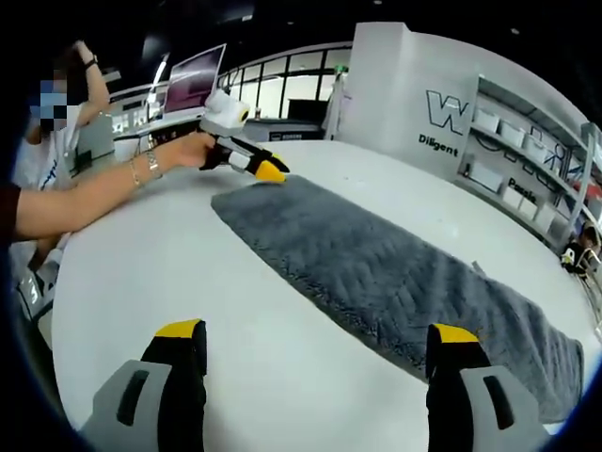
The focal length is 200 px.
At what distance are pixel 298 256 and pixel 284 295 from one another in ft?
0.149

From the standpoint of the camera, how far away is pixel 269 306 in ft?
0.487

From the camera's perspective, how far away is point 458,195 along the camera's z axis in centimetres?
57.4

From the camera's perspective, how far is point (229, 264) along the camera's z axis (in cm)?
17.9

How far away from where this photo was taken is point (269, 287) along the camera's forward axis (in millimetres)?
164

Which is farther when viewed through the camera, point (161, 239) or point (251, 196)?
point (251, 196)

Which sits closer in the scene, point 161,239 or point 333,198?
point 161,239

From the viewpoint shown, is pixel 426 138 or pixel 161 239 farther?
pixel 426 138

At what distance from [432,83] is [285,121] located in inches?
77.47

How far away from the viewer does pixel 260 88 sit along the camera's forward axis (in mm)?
3875

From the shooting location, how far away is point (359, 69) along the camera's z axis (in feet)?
6.222

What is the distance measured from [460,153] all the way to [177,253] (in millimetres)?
2062

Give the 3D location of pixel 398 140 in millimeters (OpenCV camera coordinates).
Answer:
(1106, -1204, 2175)

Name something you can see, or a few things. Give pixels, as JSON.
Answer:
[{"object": "monitor", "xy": [193, 80]}]

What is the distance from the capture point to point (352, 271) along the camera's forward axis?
18.5 centimetres

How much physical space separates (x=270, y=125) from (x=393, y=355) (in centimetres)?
232.4

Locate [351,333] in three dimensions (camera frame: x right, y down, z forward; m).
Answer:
(0.030, 0.076, 0.137)

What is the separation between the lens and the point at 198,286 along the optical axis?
15.0cm
